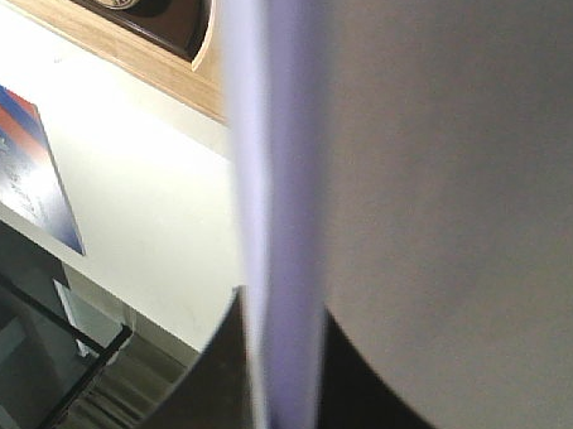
Which is the far one, pixel (404, 83) or pixel (236, 302)?

pixel (404, 83)

Which is the far one, the paper near (501, 144) or pixel (572, 355)?

paper near (501, 144)

Which is the far one, pixel (516, 129) or pixel (497, 340)?

pixel (516, 129)

Which is the far one, pixel (248, 25) or pixel (433, 343)?

pixel (248, 25)

Estimate, in the real 3D scene, the distance from pixel (572, 355) to the paper near (501, 144). Answer in cm. Just the number.

17.6

In three-dimensional space, how far apart are pixel (236, 302) and pixel (248, 25)? Answer in cm. Just the number.

24.1

